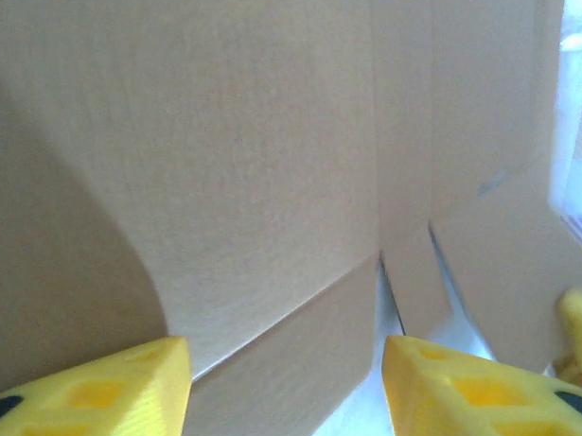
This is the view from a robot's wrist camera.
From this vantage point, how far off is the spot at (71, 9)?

6.9 cm.

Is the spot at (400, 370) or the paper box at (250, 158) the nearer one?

The spot at (400, 370).

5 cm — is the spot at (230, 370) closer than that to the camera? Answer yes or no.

No.

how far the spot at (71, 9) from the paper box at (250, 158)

5.3 cm.

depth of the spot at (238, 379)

11.6 cm.

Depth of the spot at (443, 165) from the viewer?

20.6 cm.

